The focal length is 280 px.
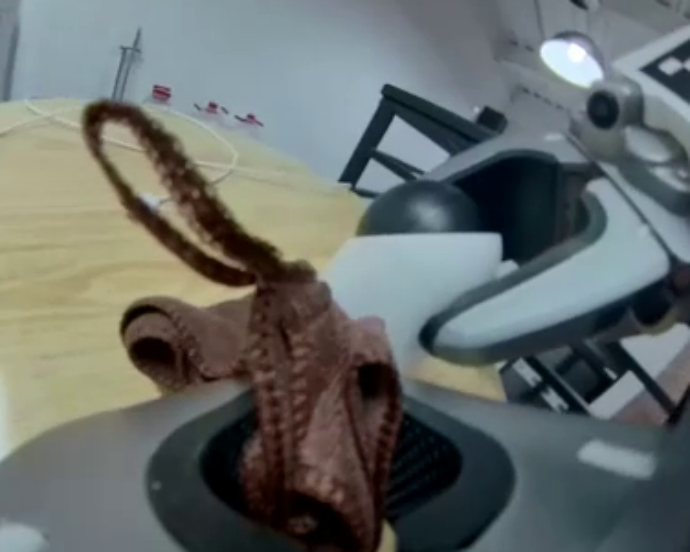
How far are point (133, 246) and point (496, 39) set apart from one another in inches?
186.41

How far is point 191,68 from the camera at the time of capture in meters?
1.231

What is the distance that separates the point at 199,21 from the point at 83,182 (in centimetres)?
177.1

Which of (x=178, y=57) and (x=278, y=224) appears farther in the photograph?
(x=178, y=57)

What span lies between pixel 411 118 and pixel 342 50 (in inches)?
61.87

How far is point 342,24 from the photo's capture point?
158.4cm

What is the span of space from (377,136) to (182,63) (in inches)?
53.06

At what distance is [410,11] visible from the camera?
5.949 feet

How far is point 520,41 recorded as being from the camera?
2800 millimetres

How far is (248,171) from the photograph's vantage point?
325 millimetres

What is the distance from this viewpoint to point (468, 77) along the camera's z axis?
3.057 metres

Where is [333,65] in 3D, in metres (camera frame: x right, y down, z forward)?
(-0.063, -1.653, 1.803)

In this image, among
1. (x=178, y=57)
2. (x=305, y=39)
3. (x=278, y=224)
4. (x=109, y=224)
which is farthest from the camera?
(x=305, y=39)

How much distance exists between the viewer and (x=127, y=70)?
39.25 inches

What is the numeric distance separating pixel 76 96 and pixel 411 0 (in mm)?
2704

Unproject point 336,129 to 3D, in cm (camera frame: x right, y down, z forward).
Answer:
(-5.8, -134.8, 232.5)

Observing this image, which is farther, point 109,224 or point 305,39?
point 305,39

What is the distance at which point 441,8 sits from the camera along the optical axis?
1948 millimetres

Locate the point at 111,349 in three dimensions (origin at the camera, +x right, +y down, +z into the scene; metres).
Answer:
(-0.094, 0.034, 0.091)

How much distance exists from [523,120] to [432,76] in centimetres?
325.2

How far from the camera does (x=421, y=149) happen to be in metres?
3.266

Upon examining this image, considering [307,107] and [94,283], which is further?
[307,107]

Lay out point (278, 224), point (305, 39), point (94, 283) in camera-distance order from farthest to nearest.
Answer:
point (305, 39) → point (278, 224) → point (94, 283)
